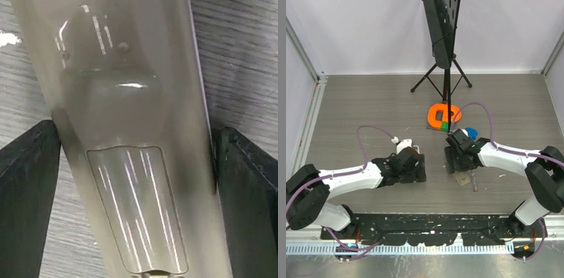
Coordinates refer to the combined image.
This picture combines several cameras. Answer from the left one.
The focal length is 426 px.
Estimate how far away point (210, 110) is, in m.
0.147
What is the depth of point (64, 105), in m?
0.130
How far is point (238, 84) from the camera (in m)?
0.142
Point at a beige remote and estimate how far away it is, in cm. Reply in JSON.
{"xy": [129, 95], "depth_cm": 12.4}
